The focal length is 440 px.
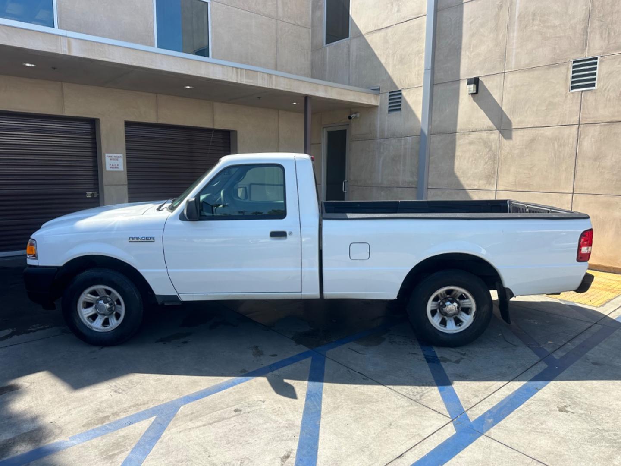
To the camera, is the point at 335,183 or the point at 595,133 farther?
the point at 335,183

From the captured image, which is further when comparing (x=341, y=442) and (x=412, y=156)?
(x=412, y=156)

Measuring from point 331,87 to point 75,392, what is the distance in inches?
343

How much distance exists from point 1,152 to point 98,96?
89.0 inches

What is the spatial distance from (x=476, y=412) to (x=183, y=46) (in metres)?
10.5

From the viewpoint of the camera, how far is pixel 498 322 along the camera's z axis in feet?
18.4

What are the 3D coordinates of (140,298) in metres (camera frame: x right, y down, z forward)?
(-1.84, 0.71, 4.72)

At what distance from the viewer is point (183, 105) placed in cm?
1096

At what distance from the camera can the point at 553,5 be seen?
8.45m

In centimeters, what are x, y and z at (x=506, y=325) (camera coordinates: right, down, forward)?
(247, 117, 548)

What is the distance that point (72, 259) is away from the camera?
15.0ft

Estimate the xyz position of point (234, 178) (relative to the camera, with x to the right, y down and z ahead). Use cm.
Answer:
(-81, -58, 465)

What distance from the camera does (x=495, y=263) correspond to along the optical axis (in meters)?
4.57

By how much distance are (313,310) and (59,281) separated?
3127mm

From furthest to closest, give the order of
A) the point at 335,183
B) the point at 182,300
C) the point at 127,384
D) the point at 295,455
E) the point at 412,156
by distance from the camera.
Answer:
1. the point at 335,183
2. the point at 412,156
3. the point at 182,300
4. the point at 127,384
5. the point at 295,455

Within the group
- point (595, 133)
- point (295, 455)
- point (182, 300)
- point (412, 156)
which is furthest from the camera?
point (412, 156)

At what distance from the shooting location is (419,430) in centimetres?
330

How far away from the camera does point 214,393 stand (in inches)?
150

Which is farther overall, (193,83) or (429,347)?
(193,83)

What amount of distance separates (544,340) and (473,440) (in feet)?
7.94

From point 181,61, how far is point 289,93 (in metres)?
2.72

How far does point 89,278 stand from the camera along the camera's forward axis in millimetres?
4609

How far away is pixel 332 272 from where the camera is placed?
15.1 ft
